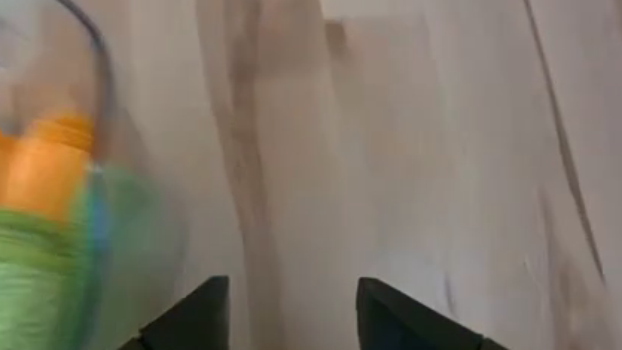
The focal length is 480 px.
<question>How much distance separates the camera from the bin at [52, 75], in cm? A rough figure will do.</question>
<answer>21cm</answer>
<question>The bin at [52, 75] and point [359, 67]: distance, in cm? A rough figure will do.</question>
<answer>14cm</answer>
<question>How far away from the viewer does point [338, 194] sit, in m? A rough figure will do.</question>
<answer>0.20m</answer>
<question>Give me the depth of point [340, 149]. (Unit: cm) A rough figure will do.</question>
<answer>20cm</answer>
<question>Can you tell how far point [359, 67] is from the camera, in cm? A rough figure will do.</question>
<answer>21cm</answer>
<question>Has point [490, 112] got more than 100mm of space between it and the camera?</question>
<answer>Yep</answer>
